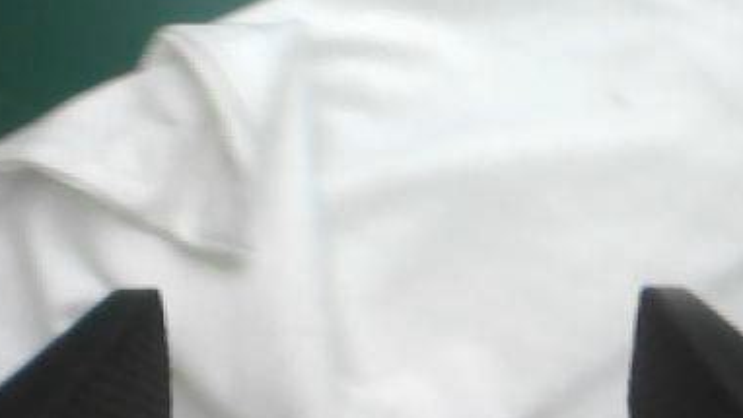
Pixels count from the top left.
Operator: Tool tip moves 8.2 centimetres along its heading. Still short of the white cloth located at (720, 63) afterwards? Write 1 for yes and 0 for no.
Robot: 1
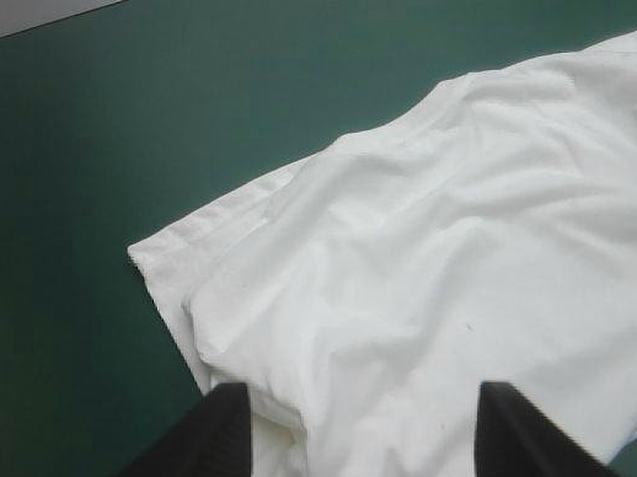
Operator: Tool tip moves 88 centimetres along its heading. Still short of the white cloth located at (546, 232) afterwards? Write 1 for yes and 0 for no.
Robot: 0
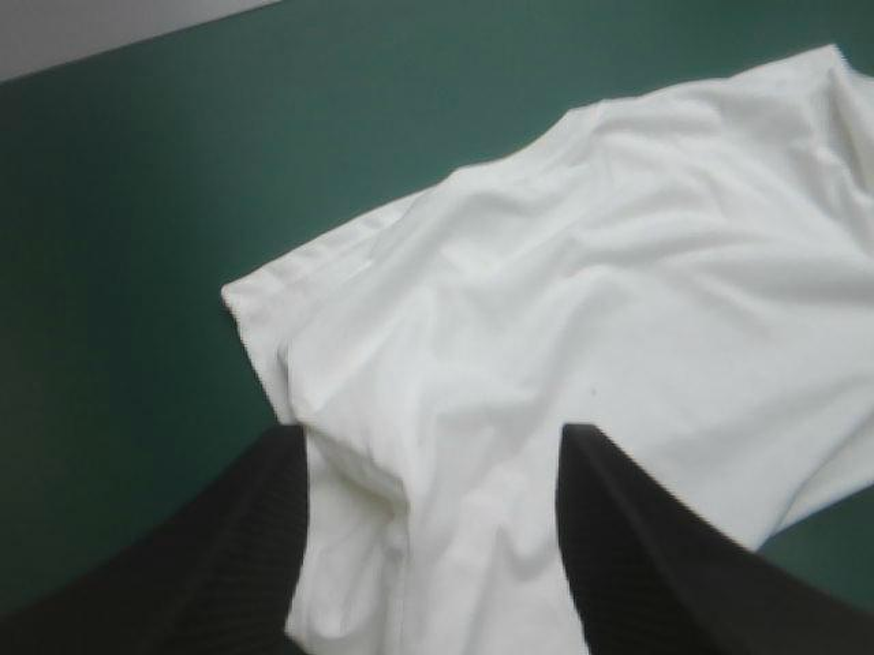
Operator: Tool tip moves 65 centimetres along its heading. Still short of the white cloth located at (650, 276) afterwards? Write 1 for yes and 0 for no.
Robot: 0
